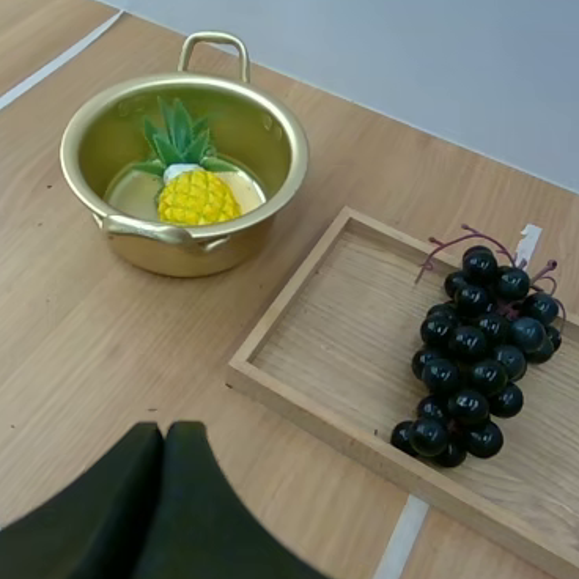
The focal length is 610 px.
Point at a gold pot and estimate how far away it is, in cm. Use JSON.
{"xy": [255, 132], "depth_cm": 46.6}
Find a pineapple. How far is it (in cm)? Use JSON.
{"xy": [195, 199], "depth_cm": 40.0}
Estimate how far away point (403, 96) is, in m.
0.531
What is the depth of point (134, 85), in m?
0.451
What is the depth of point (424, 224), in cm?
47.5
